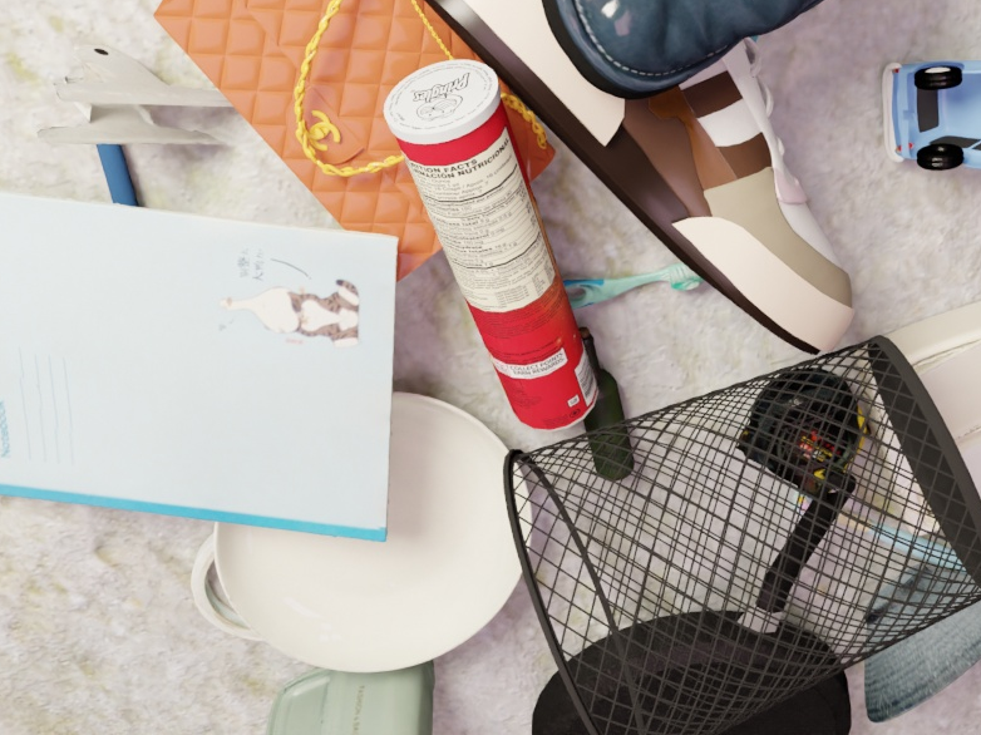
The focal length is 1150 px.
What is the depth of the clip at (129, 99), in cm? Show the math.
Opposite edges: (57, 94), (230, 103)
True size across the line of sight: about 8.1 cm
Apparent size = sqrt((230 - 57)^2 + (103 - 94)^2) = 173 px
Depth = focal length * true size / apparent size = 1150 * 8.1 / 173 = 53.8 cm
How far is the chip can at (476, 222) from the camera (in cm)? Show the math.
Opposite edges: (431, 63), (553, 430)
True size across the line of sight: about 19.3 cm
Apparent size = sqrt((553 - 431)^2 + (430 - 63)^2) = 387 px
Depth = focal length * true size / apparent size = 1150 * 19.3 / 387 = 57.4 cm
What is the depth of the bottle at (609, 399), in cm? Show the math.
Opposite edges: (584, 326), (616, 481)
True size across the line of sight: about 9.4 cm
Apparent size = sqrt((616 - 584)^2 + (481 - 326)^2) = 158 px
Depth = focal length * true size / apparent size = 1150 * 9.4 / 158 = 68.4 cm
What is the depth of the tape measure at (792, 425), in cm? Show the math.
Opposite edges: (811, 368), (811, 497)
True size across the line of sight: about 7.9 cm
Apparent size = 497 - 368 = 129 px
Depth = focal length * true size / apparent size = 1150 * 7.9 / 129 = 70.4 cm
